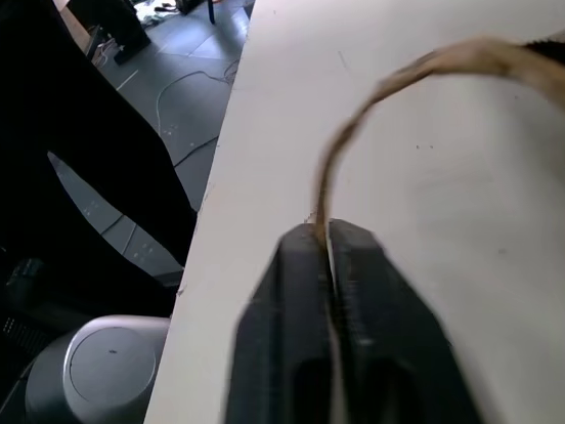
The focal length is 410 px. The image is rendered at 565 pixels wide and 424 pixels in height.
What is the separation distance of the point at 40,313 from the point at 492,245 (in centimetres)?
51.4

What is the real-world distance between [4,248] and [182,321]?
554mm

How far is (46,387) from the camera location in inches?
10.87

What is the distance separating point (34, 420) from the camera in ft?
0.897

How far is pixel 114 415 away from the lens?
10.77 inches

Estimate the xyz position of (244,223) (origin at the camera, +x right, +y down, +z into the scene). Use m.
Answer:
(-0.015, 0.004, 0.154)

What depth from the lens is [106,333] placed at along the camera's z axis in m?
0.303

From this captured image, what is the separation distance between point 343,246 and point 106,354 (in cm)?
27.0

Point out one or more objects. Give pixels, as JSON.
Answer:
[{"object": "twine handle", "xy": [388, 91]}]

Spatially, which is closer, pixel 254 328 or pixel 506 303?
pixel 254 328

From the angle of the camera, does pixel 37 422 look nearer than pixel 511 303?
No

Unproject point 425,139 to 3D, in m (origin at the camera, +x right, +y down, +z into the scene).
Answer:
(0.047, -0.024, 0.132)

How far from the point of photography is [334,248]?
0.082m

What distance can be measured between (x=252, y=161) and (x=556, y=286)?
0.119 meters

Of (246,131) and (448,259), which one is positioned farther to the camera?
(246,131)

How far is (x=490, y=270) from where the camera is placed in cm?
10.3

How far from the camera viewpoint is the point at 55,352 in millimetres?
291

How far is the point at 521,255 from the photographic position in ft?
0.334
